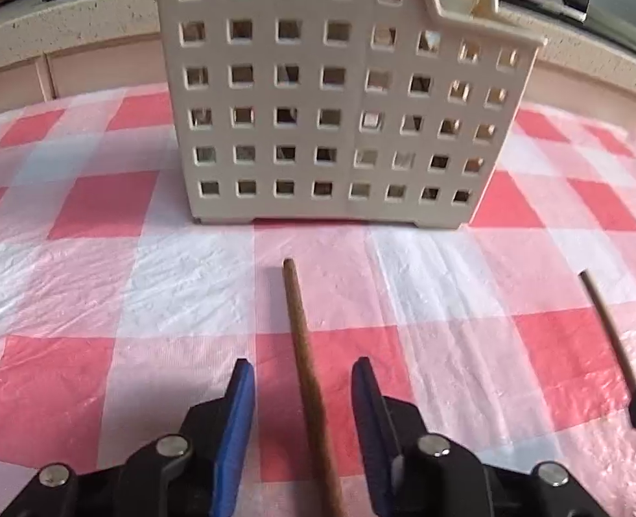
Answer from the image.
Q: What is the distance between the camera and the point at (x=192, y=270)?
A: The distance between the camera and the point at (x=192, y=270) comes out to 0.171 m.
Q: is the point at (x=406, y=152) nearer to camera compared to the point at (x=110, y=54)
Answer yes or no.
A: yes
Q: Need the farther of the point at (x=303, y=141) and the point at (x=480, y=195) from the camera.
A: As for the point at (x=303, y=141) and the point at (x=480, y=195), the farther away is the point at (x=480, y=195).
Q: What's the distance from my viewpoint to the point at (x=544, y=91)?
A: Along the camera's viewing axis, the point at (x=544, y=91) is 0.348 m out.
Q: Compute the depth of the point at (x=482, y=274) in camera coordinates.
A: From where the picture was taken, the point at (x=482, y=274) is about 0.183 m away.
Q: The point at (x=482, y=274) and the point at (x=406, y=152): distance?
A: distance from the point at (x=482, y=274) to the point at (x=406, y=152) is roughly 0.069 m
